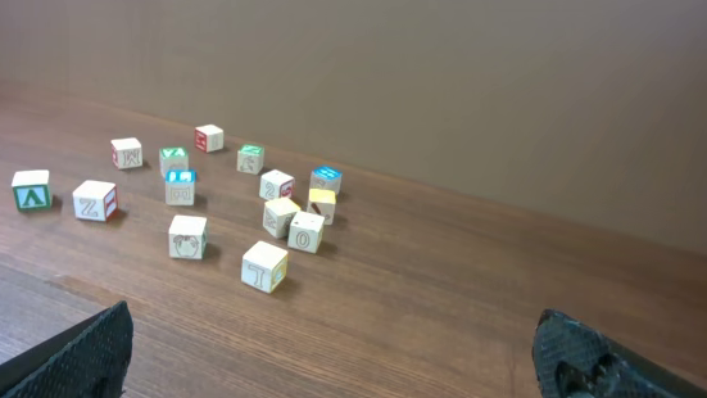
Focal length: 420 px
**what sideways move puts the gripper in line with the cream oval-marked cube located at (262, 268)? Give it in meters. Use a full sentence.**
To be in line with the cream oval-marked cube located at (262, 268), the fingertips should slide 0.062 meters to the left.

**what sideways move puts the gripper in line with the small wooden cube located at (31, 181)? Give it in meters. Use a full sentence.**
To be in line with the small wooden cube located at (31, 181), the fingertips should slide 0.310 meters to the left.

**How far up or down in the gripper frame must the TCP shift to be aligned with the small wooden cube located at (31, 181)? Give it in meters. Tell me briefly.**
You'd move 0.108 meters down.

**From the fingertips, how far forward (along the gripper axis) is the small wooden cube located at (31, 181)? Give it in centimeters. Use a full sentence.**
The along-axis distance from the fingertips to the small wooden cube located at (31, 181) works out to 30.5 centimeters.

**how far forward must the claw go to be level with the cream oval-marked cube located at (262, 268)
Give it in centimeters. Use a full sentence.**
The remaining forward travel before the fingers are even with the cream oval-marked cube located at (262, 268) is 21.9 centimeters.

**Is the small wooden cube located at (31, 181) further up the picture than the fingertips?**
Yes.

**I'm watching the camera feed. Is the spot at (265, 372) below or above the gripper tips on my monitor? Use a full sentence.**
The spot at (265, 372) appears below the gripper tips in the image.

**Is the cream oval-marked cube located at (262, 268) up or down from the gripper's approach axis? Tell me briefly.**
Shift down.

